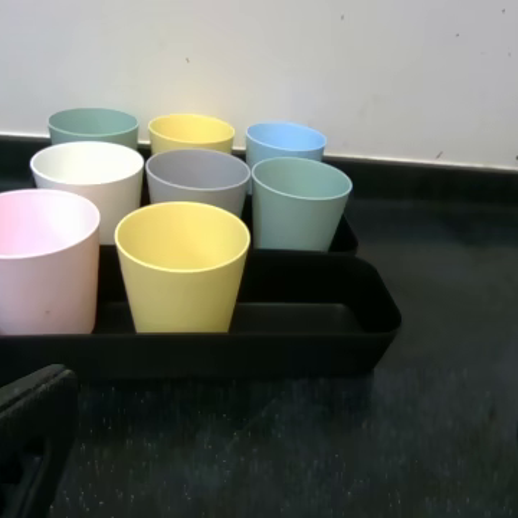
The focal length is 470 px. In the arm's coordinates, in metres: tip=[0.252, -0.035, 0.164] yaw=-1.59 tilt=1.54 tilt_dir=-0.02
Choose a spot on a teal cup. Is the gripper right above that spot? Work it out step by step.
Teal cup: pixel (292, 199)
Spot straight below the gripper: below the image
Gap right in the image ≈ 0.001 m
Gap up in the image ≈ 0.240 m
Image right, in the arm's axes = (cos(yaw), sin(yaw)) = (cos(-1.59), sin(-1.59)) = (-0.019, -1.000)
Image up, in the arm's axes = (-sin(yaw), cos(yaw)) = (1.000, -0.019)
Move = gap right * image right + gap up * image up = 0.001 * (-0.019, -1.000) + 0.240 * (1.000, -0.019) = (0.240, -0.006) m
Goal = tip + move = (0.252, -0.035) + (0.240, -0.006) = (0.492, -0.041) m
Length of the move = sqrt(0.240^2 + (-0.006)^2) = 0.240 m
Lined up (within 0.02 m)? 0.240 >= 0.02, so no
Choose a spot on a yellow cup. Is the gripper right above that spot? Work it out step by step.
Yellow cup: pixel (180, 238)
Spot straight below the gripper: below the image
Gap right in the image ≈ -0.067 m
Gap up in the image ≈ 0.197 m
Image right, in the arm's axes = (cos(yaw), sin(yaw)) = (cos(-1.59), sin(-1.59)) = (-0.019, -1.000)
Image up, in the arm's axes = (-sin(yaw), cos(yaw)) = (1.000, -0.019)
Move = gap right * image right + gap up * image up = -0.067 * (-0.019, -1.000) + 0.197 * (1.000, -0.019) = (0.198, 0.063) m
Goal = tip + move = (0.252, -0.035) + (0.198, 0.063) = (0.450, 0.028) m
Length of the move = sqrt(0.198^2 + 0.063^2) = 0.208 m
Lined up (within 0.02 m)? 0.208 >= 0.02, so no
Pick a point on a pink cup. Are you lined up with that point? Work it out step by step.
Pink cup: pixel (23, 232)
Spot straight below the gripper: below the image
Gap right in the image ≈ -0.154 m
Gap up in the image ≈ 0.171 m
Image right, in the arm's axes = (cos(yaw), sin(yaw)) = (cos(-1.59), sin(-1.59)) = (-0.019, -1.000)
Image up, in the arm's axes = (-sin(yaw), cos(yaw)) = (1.000, -0.019)
Move = gap right * image right + gap up * image up = -0.154 * (-0.019, -1.000) + 0.171 * (1.000, -0.019) = (0.174, 0.151) m
Goal = tip + move = (0.252, -0.035) + (0.174, 0.151) = (0.426, 0.116) m
Length of the move = sqrt(0.174^2 + 0.151^2) = 0.230 m
Lined up (within 0.02 m)? 0.230 >= 0.02, so no
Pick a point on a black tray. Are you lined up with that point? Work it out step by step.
Black tray: pixel (321, 285)
Spot straight below the gripper: below the image
Gap right in the image ≈ 0.032 m
Gap up in the image ≈ 0.236 m
Image right, in the arm's axes = (cos(yaw), sin(yaw)) = (cos(-1.59), sin(-1.59)) = (-0.019, -1.000)
Image up, in the arm's axes = (-sin(yaw), cos(yaw)) = (1.000, -0.019)
Move = gap right * image right + gap up * image up = 0.032 * (-0.019, -1.000) + 0.236 * (1.000, -0.019) = (0.235, -0.036) m
Goal = tip + move = (0.252, -0.035) + (0.235, -0.036) = (0.487, -0.071) m
Length of the move = sqrt(0.235^2 + (-0.036)^2) = 0.238 m
Lined up (within 0.02 m)? 0.238 >= 0.02, so no
